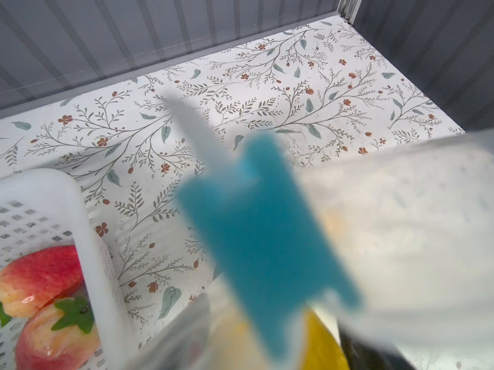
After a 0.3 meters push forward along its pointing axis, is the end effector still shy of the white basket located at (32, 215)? no
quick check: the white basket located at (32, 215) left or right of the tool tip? left
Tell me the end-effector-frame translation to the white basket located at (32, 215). left by 0.228 meters, down by 0.025 meters and forward by 0.108 meters
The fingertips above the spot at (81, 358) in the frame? yes
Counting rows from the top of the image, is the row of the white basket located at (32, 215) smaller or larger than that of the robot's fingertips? smaller
